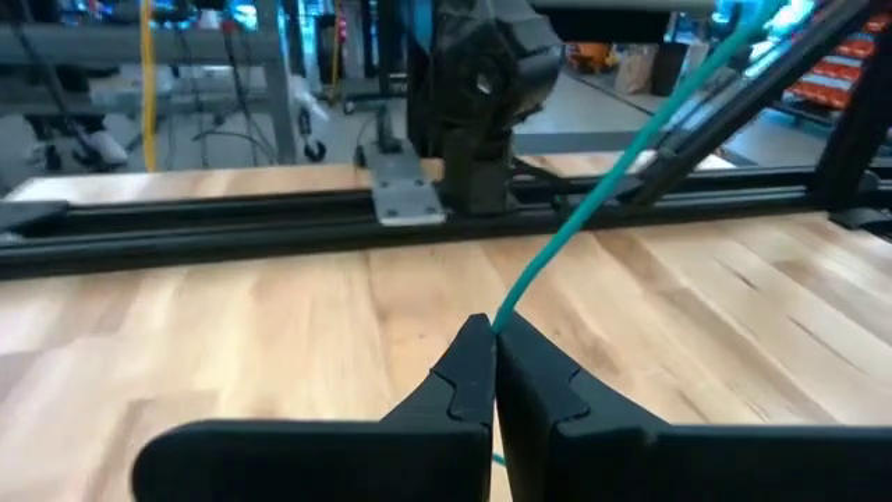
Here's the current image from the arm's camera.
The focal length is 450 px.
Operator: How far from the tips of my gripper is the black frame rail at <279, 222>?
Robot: Around 11.9 in
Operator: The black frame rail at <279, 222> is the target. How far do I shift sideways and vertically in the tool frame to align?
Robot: Left: 5.9 in, down: 1.8 in
